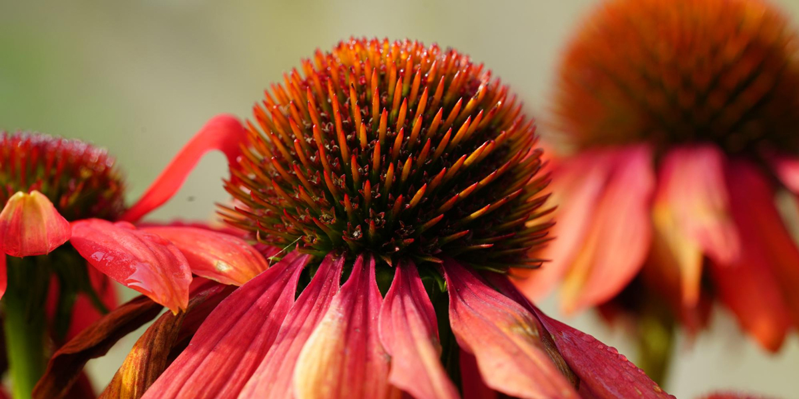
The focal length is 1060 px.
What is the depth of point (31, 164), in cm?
11.5
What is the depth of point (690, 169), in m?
0.160
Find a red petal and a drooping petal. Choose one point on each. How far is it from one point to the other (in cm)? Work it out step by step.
Red petal: pixel (760, 260), depth ≈ 15.3 cm
Drooping petal: pixel (614, 234), depth ≈ 15.2 cm
Offset across the image ≈ 2.2 cm
Depth offset = 15.3 − 15.2 = 0.1 cm
Total distance = √(offset across the image² + depth offset²) = √(2.2² + 0.1²) = 2.2 cm
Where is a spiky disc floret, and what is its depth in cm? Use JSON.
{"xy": [391, 159], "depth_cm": 10.7}
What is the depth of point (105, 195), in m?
0.118
